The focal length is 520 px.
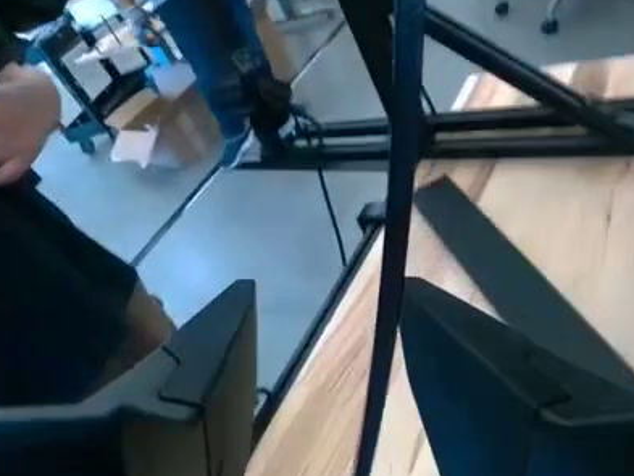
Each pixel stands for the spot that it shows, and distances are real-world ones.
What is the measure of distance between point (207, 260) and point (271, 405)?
1.714 m

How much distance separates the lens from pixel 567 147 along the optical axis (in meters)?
0.551

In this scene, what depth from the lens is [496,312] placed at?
463 mm

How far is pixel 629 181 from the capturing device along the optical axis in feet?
1.646

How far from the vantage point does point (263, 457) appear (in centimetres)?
45.7

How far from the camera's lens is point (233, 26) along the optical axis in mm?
689

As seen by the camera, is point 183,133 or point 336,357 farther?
point 183,133

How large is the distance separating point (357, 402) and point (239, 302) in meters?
0.395

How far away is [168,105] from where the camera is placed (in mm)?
2540

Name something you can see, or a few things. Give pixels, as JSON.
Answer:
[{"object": "thin dark plastic ziptie", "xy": [400, 189]}]

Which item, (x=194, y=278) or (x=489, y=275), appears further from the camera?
(x=194, y=278)

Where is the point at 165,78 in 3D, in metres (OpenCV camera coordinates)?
(-0.834, -0.876, 2.774)

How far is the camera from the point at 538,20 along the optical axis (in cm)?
229.4

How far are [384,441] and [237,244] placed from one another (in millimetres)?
1771

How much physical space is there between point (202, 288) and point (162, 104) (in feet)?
3.585

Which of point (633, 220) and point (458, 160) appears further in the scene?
point (458, 160)

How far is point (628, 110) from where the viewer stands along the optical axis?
1.766ft

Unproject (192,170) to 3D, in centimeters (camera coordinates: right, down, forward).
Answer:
(-66.6, -36.2, 273.1)
